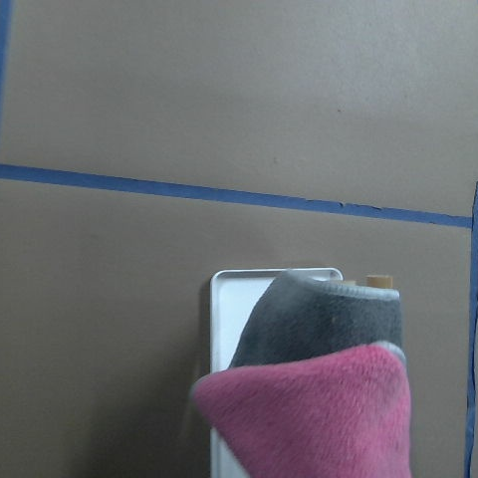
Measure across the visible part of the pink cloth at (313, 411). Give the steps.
True span ≈ 10.8 cm
Endpoints: (201, 411), (409, 411)
Span in the image = 409 − 201 = 208 px
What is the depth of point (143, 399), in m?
0.332
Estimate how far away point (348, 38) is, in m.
0.392
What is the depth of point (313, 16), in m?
0.384
